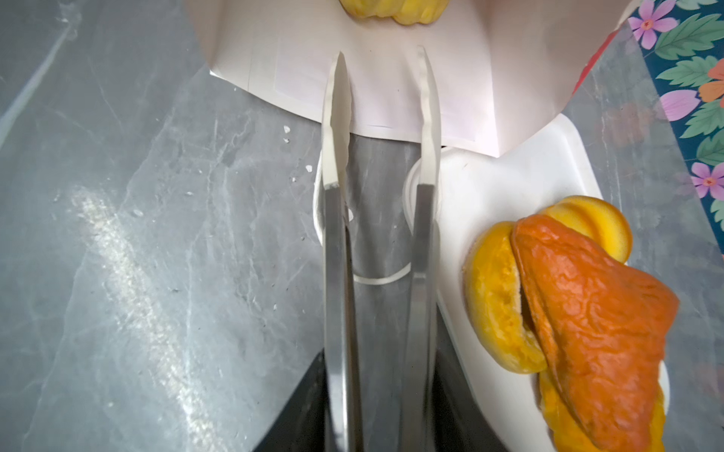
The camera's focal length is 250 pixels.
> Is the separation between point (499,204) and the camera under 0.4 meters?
Yep
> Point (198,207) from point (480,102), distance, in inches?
Around 8.6 inches.
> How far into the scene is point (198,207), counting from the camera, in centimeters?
Depth: 14.1 centimeters.
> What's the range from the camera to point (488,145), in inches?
Its depth is about 8.5 inches.
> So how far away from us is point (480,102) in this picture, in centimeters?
Its depth is about 21.7 centimeters.
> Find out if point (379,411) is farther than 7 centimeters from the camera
Yep
